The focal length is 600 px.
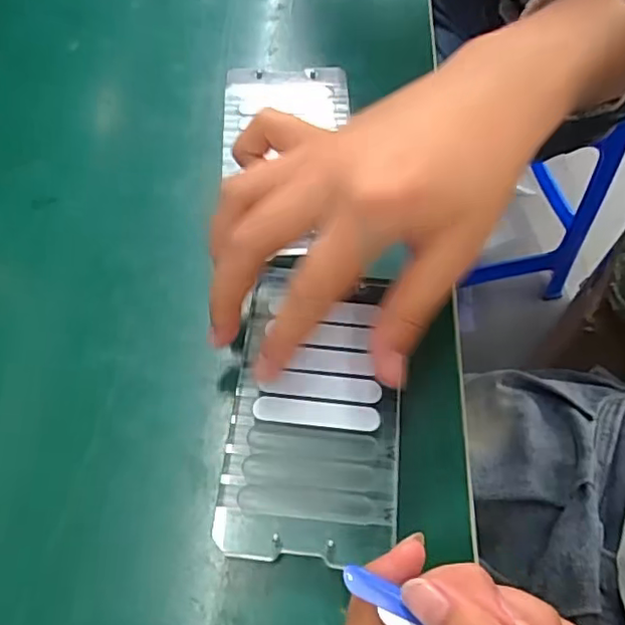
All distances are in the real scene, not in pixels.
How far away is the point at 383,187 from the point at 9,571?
19.5cm

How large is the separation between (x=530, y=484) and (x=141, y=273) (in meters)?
0.27

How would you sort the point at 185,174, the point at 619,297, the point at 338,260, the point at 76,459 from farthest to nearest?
the point at 619,297 > the point at 185,174 > the point at 76,459 > the point at 338,260

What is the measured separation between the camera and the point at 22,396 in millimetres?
256

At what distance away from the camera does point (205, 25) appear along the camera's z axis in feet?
1.20

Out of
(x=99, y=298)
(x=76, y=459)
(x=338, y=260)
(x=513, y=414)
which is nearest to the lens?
(x=338, y=260)

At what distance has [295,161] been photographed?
227 mm

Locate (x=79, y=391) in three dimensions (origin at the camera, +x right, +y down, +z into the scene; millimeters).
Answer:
(-101, 34, 259)

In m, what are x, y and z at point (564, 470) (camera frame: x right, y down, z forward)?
(0.164, 0.103, 0.389)

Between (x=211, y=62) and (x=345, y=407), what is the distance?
226mm

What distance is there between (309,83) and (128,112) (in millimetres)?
103

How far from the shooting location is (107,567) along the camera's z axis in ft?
0.74

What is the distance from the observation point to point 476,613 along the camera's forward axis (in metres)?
0.17

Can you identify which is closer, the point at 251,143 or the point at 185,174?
the point at 251,143

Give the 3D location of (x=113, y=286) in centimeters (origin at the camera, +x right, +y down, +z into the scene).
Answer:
(-9.6, -1.2, 28.6)

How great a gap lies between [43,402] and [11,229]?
0.10 meters

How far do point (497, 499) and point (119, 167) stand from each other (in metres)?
0.30

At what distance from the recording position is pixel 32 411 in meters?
0.25

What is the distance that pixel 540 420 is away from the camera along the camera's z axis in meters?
0.42

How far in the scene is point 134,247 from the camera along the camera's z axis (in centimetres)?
29.5

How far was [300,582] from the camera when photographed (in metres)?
0.22

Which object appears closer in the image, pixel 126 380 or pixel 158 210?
pixel 126 380

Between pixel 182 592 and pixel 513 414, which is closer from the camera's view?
pixel 182 592
